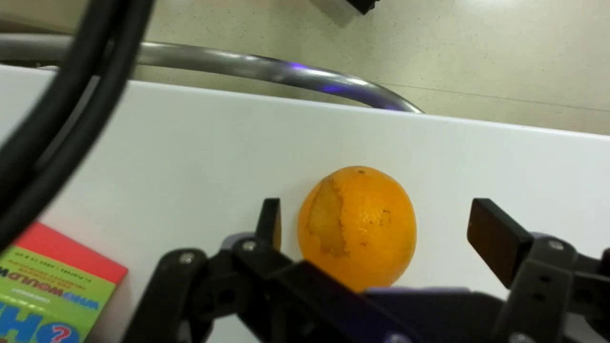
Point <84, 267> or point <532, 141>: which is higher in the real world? point <84, 267>
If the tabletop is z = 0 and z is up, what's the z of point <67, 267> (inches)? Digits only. 1.4
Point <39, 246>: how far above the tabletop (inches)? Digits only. 1.1
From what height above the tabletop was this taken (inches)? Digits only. 11.1
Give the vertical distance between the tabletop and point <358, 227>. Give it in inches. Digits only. 3.3
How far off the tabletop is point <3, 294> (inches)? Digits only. 3.0
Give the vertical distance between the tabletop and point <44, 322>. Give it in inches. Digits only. 3.0
